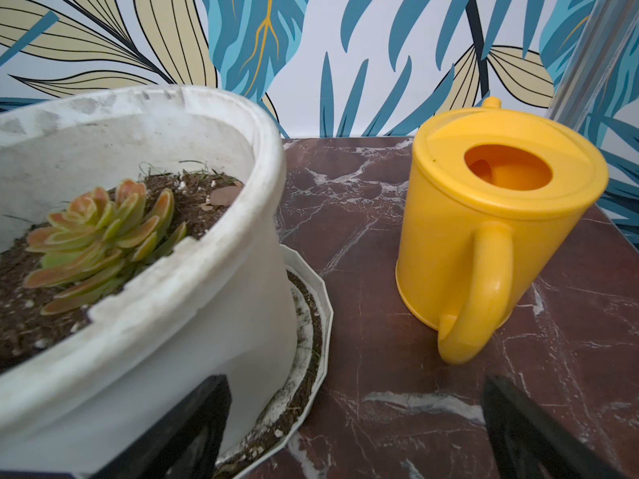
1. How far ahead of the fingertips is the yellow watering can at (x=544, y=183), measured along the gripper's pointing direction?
Approx. 0.069m
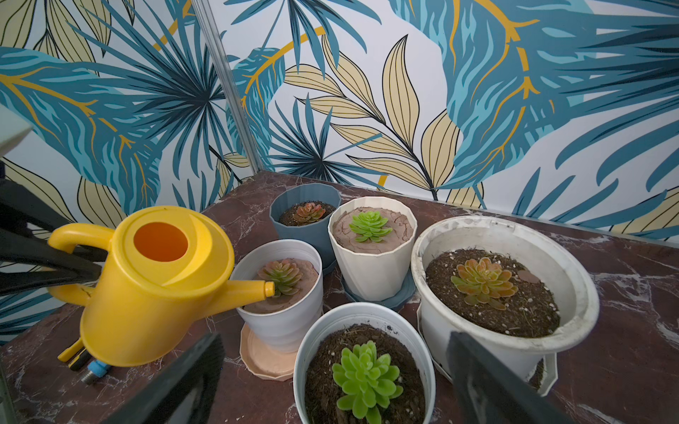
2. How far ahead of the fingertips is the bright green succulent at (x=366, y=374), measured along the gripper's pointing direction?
Approx. 0.067m
